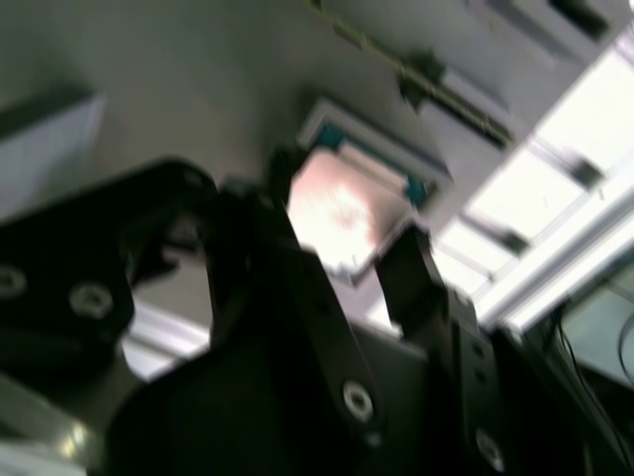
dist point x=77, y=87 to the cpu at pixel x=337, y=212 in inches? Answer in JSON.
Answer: {"answer_in": 4.2}
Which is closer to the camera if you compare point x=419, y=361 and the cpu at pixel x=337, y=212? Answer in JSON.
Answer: {"answer": "point x=419, y=361"}
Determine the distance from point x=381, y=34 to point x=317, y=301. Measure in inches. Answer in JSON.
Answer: {"answer_in": 3.8}
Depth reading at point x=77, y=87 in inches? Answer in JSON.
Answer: {"answer_in": 5.6}
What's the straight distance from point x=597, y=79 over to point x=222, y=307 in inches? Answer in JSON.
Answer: {"answer_in": 5.9}
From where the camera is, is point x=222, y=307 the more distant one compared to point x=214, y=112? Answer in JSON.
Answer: {"answer": false}
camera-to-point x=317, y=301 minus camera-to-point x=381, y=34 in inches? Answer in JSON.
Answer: {"answer_in": -1.9}
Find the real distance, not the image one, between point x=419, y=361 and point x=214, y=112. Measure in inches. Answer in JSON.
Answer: {"answer_in": 4.4}
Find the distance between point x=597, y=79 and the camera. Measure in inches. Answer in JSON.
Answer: {"answer_in": 5.5}
